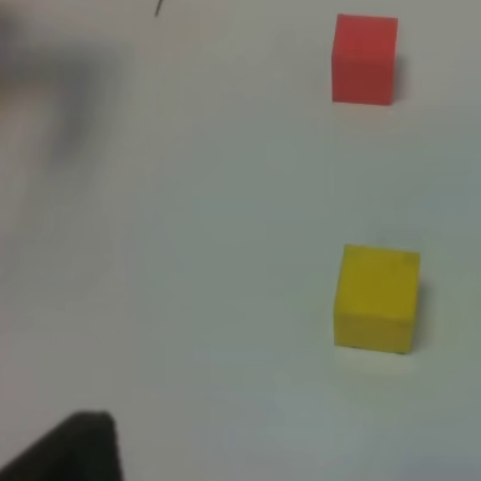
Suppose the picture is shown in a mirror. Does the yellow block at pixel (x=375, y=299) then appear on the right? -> No.
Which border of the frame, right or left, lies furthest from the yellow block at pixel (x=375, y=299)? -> Left.
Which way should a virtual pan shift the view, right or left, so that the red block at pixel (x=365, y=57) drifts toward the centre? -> Right.
